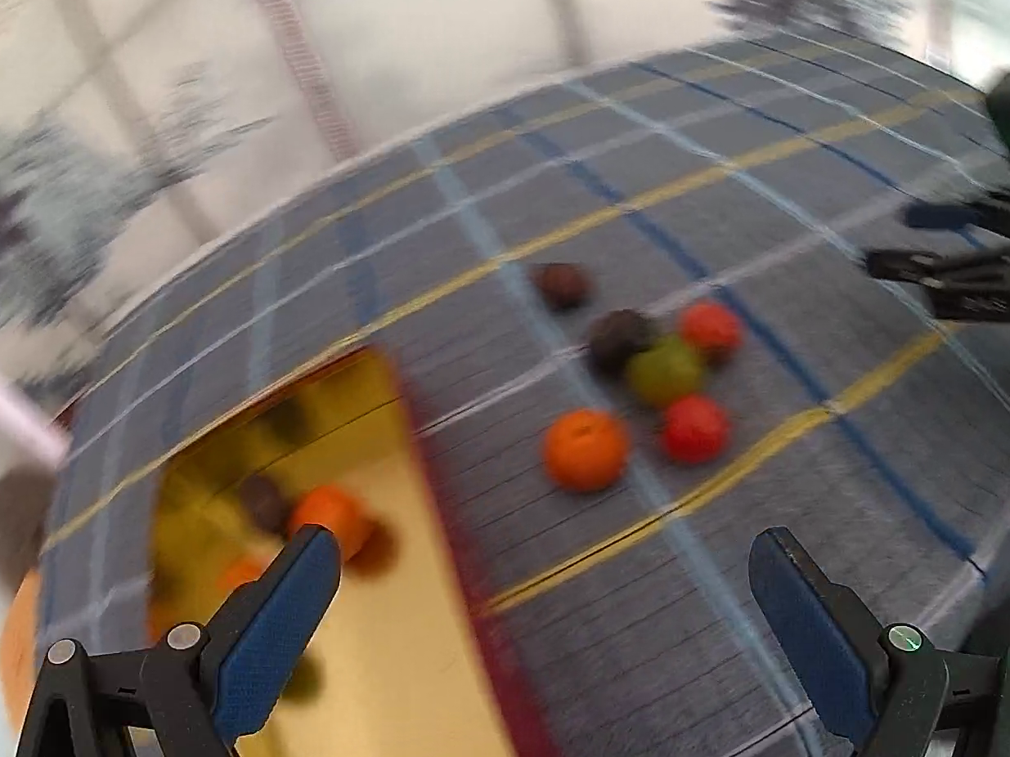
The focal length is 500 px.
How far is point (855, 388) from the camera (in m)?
0.226
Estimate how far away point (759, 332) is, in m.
0.263
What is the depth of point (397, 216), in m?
0.444
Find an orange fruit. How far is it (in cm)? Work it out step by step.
Location: (588, 445)
Edge pixels: (543, 450), (629, 450)
Size in pixels = 629 − 543 = 86 px
Actual size ≈ 3.8 cm
Distance from the camera = focal length × actual size / size in pixels = 500 × 3.8 / 86 = 22.1 cm
